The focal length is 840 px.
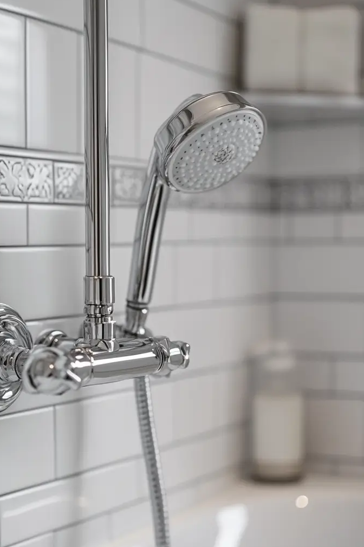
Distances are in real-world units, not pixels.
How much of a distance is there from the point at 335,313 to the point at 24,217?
758 mm

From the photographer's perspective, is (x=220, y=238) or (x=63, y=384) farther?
(x=220, y=238)

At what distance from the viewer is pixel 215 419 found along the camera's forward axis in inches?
56.5

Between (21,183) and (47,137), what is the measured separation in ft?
0.25

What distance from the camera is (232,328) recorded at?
1.48 meters

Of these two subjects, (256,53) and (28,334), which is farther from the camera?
(256,53)

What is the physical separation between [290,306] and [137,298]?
642mm

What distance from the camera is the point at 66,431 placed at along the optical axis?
42.4 inches

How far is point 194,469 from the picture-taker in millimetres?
1368

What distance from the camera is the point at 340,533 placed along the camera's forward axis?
137 cm

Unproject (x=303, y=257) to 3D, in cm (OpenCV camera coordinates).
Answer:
(23, -3, 160)

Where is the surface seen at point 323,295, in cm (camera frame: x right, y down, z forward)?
(27, 4, 158)

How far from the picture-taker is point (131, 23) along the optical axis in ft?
3.93

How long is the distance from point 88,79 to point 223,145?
159 millimetres

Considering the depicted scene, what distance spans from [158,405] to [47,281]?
0.34 meters

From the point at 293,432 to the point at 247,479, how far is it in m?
0.13

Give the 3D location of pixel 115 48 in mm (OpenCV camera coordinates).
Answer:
(-93, -311, 1165)

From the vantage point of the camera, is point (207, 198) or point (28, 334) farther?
point (207, 198)

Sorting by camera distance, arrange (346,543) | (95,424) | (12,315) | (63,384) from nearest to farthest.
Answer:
(63,384)
(12,315)
(95,424)
(346,543)

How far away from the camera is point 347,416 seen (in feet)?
5.12

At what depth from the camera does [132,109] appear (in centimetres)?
120

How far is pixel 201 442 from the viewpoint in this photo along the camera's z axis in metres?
1.39

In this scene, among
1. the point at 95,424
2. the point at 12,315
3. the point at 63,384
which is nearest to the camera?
the point at 63,384
